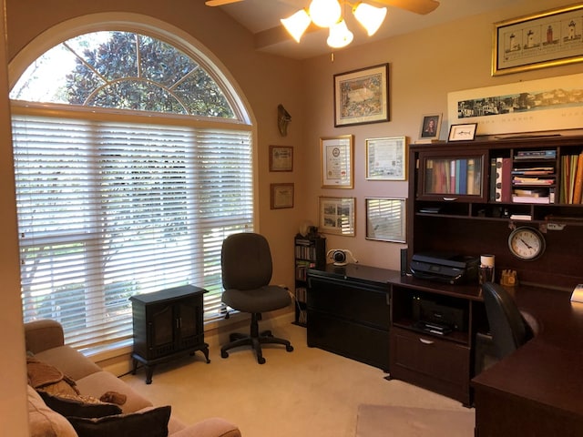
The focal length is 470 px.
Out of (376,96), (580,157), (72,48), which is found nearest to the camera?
(580,157)

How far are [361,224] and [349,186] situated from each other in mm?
382

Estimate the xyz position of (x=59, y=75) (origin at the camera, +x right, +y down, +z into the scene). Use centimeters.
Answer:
(-162, -100, 327)

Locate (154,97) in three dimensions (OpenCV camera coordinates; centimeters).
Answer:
(-110, -97, 377)

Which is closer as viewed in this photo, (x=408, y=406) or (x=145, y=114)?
(x=408, y=406)

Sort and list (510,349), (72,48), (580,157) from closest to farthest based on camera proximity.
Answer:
(510,349)
(580,157)
(72,48)

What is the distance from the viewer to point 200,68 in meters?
4.05

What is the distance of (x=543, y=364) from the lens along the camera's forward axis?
1798 millimetres

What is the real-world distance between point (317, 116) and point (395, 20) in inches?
52.0

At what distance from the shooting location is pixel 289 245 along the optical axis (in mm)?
4773

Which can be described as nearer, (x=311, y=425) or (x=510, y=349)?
(x=510, y=349)

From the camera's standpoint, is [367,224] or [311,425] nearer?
[311,425]

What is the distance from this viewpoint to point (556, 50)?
3.14 meters

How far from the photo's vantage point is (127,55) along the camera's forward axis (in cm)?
359

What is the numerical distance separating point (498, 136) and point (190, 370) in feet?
9.63

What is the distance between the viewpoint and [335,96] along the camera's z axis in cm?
449

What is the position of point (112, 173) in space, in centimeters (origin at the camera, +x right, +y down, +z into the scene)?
(-134, -34, 349)

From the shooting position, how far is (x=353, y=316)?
388cm

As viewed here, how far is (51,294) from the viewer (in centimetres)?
324

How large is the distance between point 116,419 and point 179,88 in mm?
2968

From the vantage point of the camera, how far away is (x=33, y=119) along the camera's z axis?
3.09 metres

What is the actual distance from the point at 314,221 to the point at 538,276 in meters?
2.19

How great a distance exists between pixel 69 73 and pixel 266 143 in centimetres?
183
